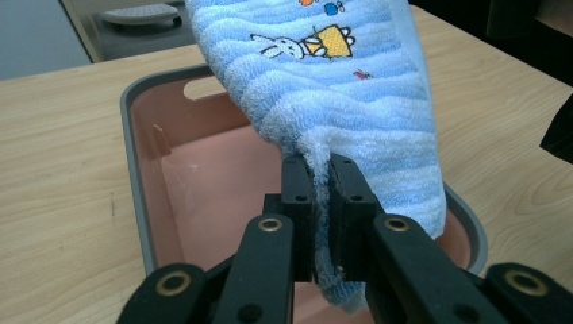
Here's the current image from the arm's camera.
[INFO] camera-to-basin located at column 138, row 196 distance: 18.5 cm
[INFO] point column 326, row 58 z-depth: 15.5 cm
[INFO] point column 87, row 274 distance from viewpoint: 24.0 cm
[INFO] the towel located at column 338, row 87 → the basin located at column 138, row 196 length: 13.9 cm
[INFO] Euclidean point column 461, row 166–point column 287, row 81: 29.7 cm
